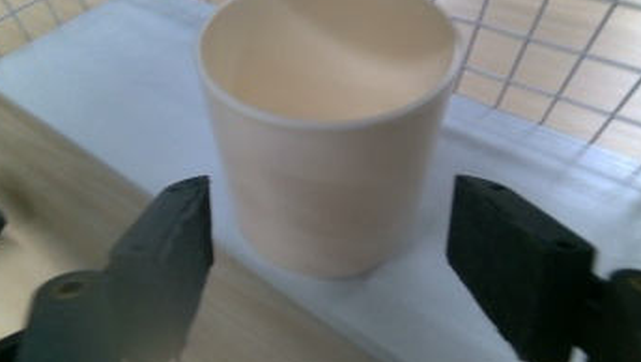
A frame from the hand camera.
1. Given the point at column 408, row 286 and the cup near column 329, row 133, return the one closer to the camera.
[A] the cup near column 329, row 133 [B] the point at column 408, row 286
[A]
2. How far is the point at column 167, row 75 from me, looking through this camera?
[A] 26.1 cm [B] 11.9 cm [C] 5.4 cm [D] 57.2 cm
[A]
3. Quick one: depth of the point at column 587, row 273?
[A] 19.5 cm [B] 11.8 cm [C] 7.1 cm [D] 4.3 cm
[C]
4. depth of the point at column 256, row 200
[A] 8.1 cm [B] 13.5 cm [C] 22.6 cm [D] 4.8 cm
[B]
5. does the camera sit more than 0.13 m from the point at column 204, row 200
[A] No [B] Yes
[A]
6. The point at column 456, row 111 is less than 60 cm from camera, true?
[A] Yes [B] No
[A]
